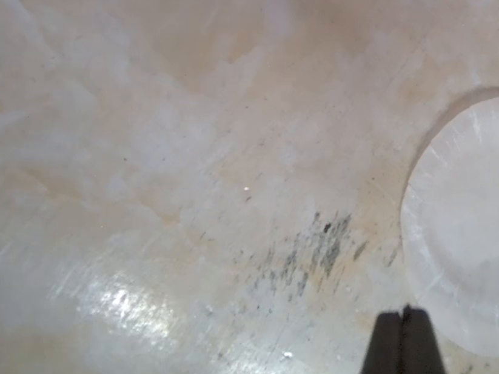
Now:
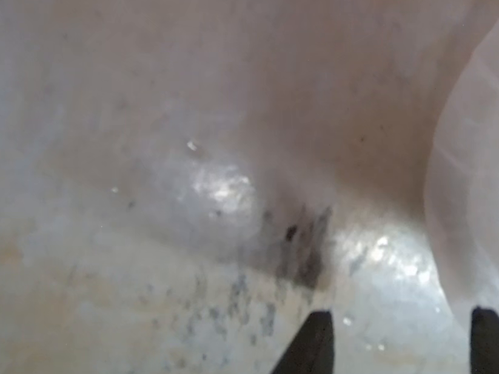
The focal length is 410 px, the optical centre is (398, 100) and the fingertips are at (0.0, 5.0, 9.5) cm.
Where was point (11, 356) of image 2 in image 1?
[144, 290]
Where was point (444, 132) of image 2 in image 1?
[413, 180]
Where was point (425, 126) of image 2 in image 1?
[405, 176]
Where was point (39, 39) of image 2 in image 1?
[233, 106]
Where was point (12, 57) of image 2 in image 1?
[217, 112]
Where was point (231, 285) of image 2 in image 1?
[287, 257]
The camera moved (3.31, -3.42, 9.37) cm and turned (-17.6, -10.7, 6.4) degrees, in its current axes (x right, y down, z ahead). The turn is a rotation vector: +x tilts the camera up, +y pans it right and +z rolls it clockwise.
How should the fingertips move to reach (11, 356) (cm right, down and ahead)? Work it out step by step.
Same point in image 1: (144, 290)
Lens distortion: small
Without the rotation = (144, 290) rotated by (17.6, 10.7, -6.4) degrees = (269, 161)
Shift in x = 269 − 11 = 258 px
Pixels from centre = 269 − 398 = -129 px
Depth = (focal length × move right − pixels from centre × move ahead) / shift = (410 × 3.31 − (-129) × 9.37) / 258 = (1357.1 − (-1208.73)) / 258 = 2565.83 / 258 = 9.9 cm
Right of the camera ≈ -9.4 cm
Down from the camera ≈ 5.9 cm
From the fingertips = (right, down, depth) − fingertips = (-9.4, 5.9, 9.9) − (0.0, 5.0, 9.5) = (-9.4, 0.9, 0.4) cm
Is that point where the fingertips would close? no
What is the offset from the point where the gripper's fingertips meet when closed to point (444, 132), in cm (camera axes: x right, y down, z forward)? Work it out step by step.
Same point in image 1: (413, 180)
Lens distortion: small, but non-square pixels can throw off triangulation
Estimated depth ≈ 9.7 cm
Right of the camera = (x − centre x) × depth / focal length = (444 − 398) × 9.7 / 410 = 1.1 cm
Down from the camera = (y − centre y) × depth / focal length = (132 − 100) × 9.7 / 410 = 0.8 cm
From the fingertips = (right, down, depth) − fingertips = (1.1, 0.8, 9.7) − (0.0, 5.0, 9.5) = (1.1, -4.2, 0.2) cm
Is that point where the fingertips would close? no
